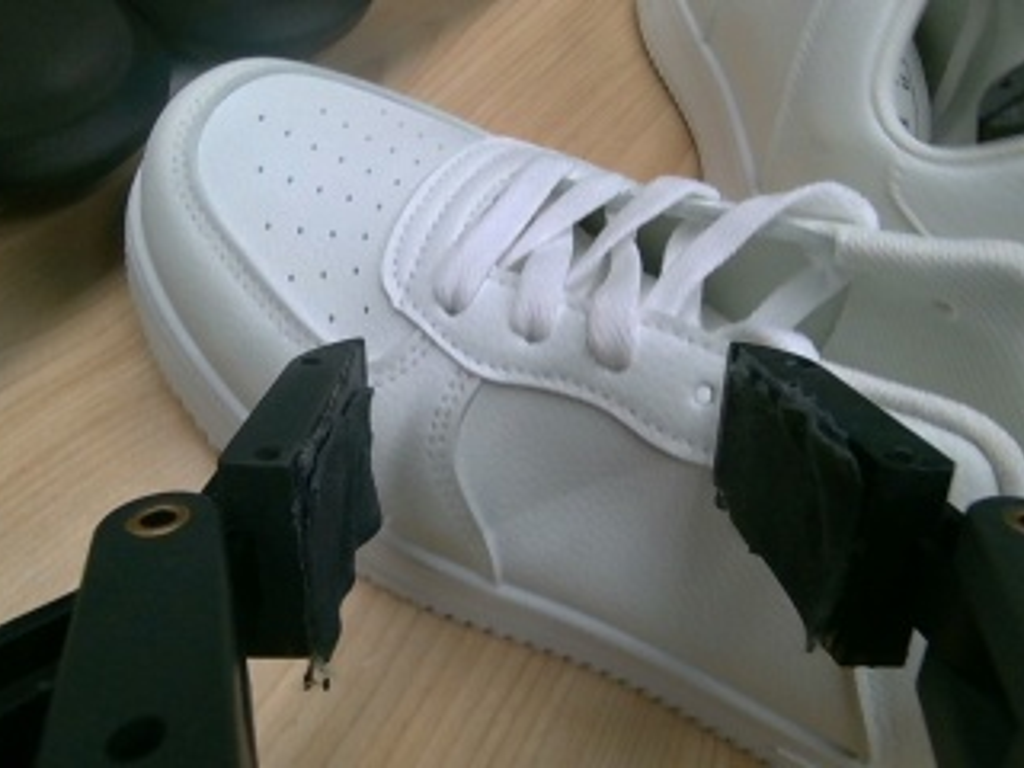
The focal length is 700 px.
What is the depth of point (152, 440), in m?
0.174
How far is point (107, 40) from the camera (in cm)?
18.5
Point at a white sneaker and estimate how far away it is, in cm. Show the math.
Location: (337, 216)
Edges: (553, 647), (703, 191)
Size in the image = sqrt((703 - 553)^2 + (647 - 191)^2) = 480 px
Physical size: about 10.4 cm
Depth = focal length * physical size / size in the image = 700 * 10.4 / 480 = 15.2 cm
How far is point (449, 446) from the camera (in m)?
0.135
